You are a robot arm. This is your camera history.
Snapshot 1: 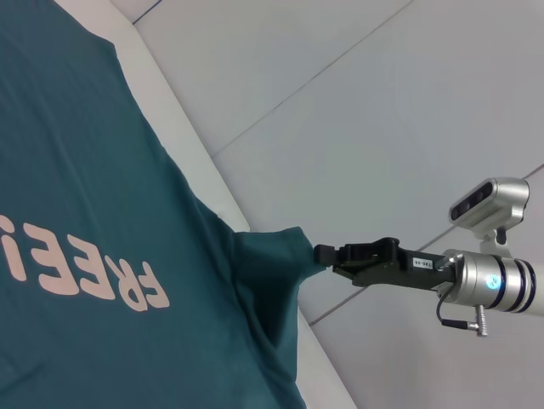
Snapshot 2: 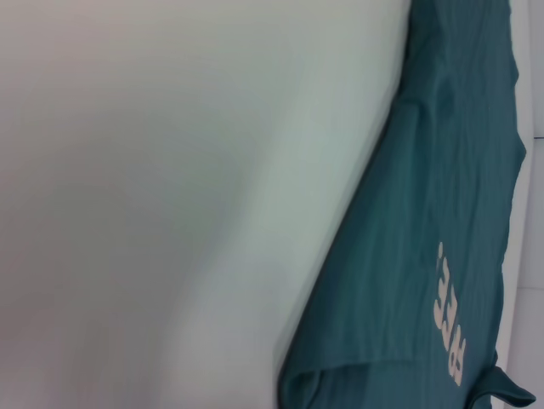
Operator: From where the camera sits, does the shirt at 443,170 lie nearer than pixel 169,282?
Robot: no
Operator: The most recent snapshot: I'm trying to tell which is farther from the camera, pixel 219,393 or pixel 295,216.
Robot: pixel 295,216
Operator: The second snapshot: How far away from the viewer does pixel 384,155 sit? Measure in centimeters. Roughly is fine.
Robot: 27
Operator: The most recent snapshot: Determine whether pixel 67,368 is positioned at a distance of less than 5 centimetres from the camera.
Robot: no
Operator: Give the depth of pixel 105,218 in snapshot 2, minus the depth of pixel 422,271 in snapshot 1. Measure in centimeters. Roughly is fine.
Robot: -41
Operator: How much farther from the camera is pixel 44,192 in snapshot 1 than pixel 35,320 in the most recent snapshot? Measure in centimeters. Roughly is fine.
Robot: 29
